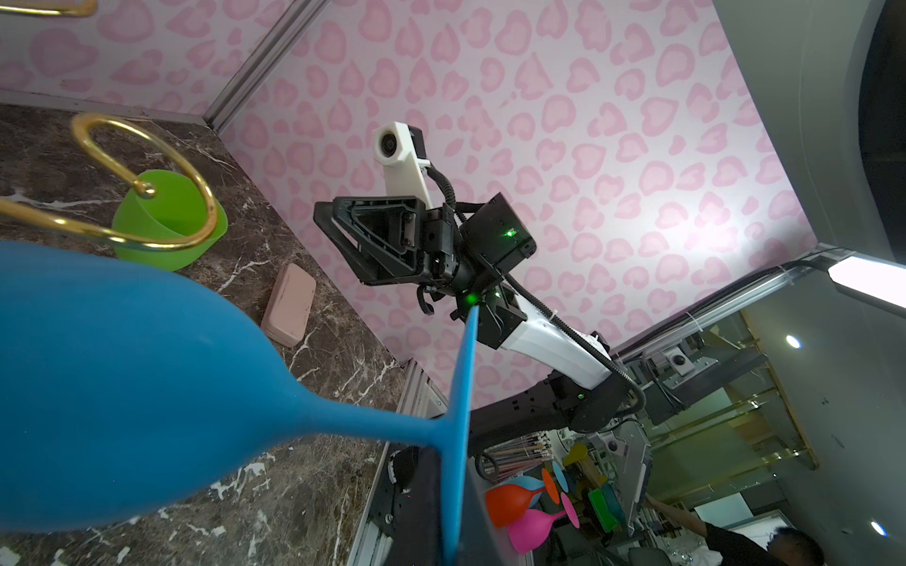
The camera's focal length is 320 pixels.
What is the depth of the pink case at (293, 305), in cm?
54.6
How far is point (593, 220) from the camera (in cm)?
73.7
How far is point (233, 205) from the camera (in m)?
0.62
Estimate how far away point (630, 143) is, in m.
0.68
